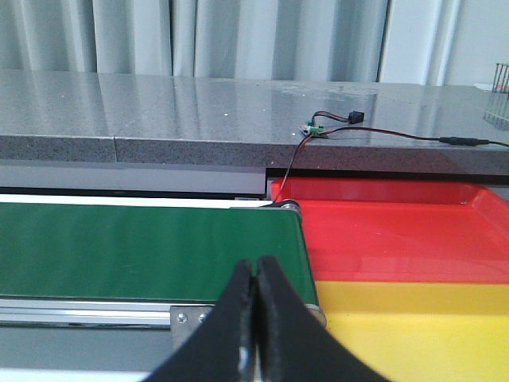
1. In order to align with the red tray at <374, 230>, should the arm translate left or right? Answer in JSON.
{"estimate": "right"}
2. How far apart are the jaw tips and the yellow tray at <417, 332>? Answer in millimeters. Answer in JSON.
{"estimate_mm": 299}
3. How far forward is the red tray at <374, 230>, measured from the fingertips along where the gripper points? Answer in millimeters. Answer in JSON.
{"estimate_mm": 370}
